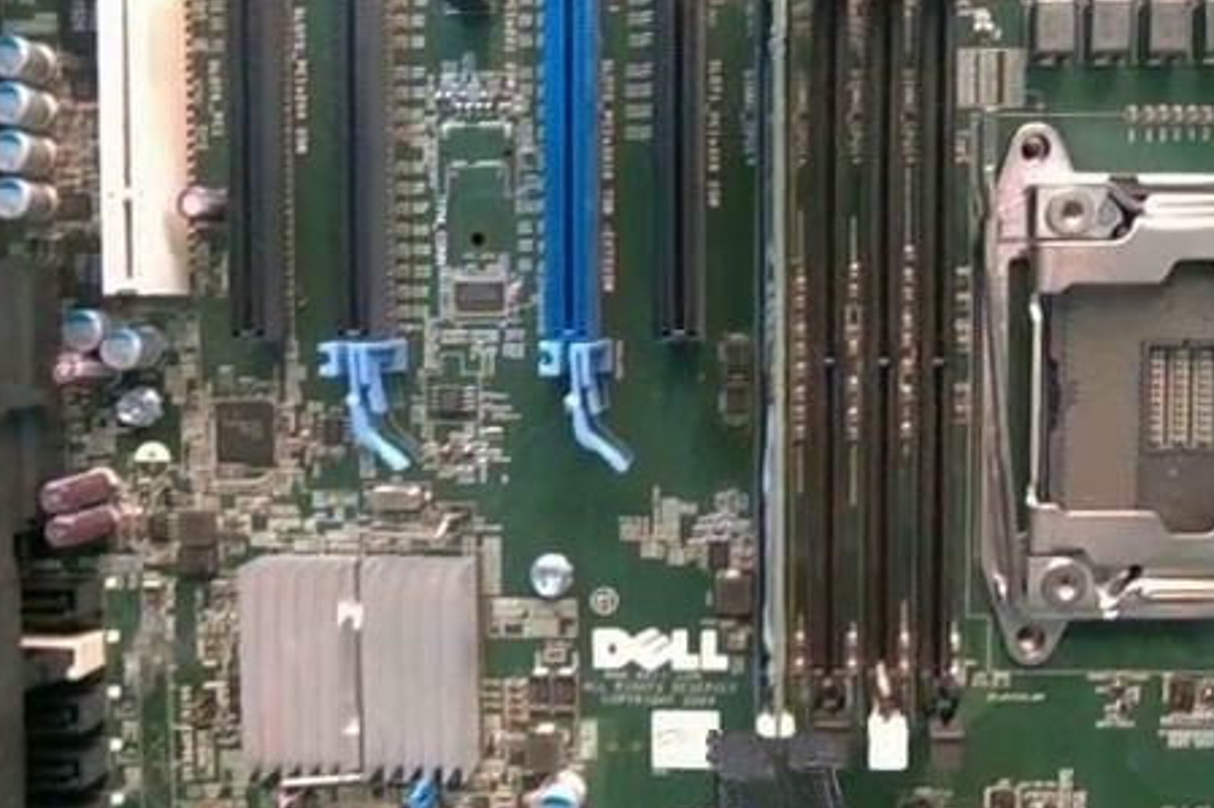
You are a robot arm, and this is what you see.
> Is the heatsink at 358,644 neither left of the centre nor in the exact middle of the photo? Format: JSON
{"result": "no"}
> If you stood in front of the camera looking at it, would the motherboard at 869,220 be on your right? Format: JSON
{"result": "no"}
> Which direction of camera yaw, left or right, would take the heatsink farther from the middle of the image? Format: JSON
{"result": "right"}
